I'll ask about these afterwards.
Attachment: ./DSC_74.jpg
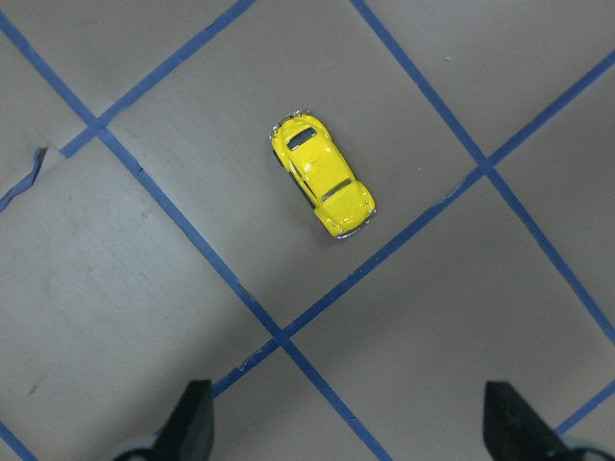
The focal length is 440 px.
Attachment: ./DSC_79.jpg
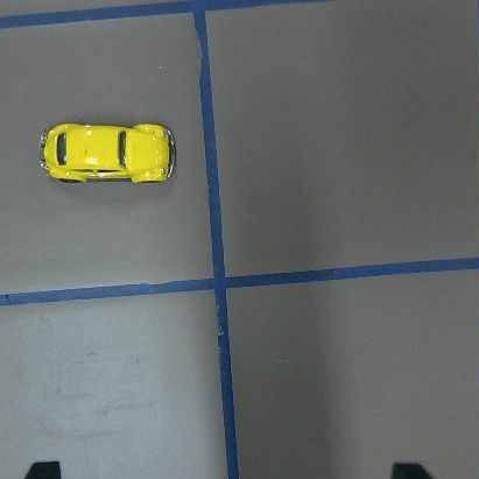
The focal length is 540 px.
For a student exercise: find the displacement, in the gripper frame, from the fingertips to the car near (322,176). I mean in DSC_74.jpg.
You'd move 3 millimeters left, 81 millimeters up and 202 millimeters forward.
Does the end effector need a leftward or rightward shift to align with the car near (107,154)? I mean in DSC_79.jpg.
Left.
